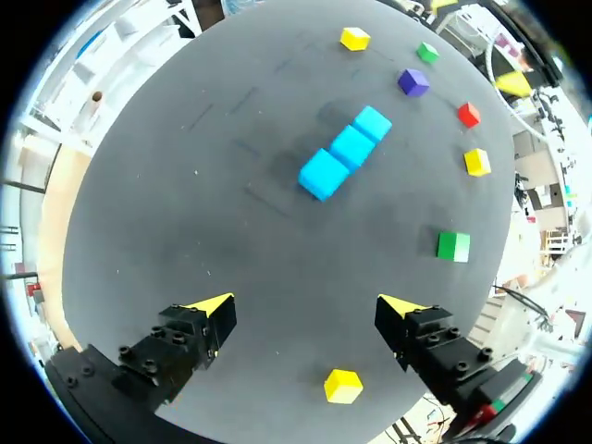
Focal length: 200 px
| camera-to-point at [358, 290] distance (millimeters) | 181 |
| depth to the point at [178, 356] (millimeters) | 44 |
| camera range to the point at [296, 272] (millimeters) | 177 |
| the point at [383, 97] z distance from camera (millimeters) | 198 |
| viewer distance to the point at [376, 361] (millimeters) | 178 |
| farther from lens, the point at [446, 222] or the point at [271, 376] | point at [446, 222] |
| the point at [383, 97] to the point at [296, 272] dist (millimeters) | 238 |
